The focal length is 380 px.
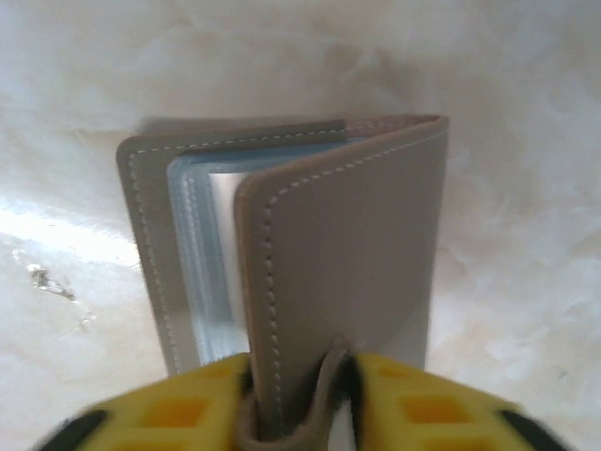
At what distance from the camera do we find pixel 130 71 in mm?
90

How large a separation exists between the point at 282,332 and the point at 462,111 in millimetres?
84

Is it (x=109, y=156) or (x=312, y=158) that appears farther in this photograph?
(x=109, y=156)

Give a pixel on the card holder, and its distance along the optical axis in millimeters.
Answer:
(350, 244), 76 millimeters

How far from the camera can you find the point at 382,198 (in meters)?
0.082

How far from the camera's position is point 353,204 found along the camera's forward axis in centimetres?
7.4

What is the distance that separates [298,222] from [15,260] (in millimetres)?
87

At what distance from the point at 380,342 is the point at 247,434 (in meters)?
0.047

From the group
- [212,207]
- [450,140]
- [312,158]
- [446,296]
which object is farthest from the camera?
[446,296]

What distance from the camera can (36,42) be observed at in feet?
0.277

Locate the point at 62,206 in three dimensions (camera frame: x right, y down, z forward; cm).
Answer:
(-6.3, -0.5, 9.8)

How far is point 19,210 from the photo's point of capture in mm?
97

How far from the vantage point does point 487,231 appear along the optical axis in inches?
4.97

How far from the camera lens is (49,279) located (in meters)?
0.105

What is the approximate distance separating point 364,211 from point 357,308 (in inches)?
0.91

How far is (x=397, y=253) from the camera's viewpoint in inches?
3.71

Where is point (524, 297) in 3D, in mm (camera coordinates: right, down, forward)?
(85, 28, 141)

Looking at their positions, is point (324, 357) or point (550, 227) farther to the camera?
point (550, 227)
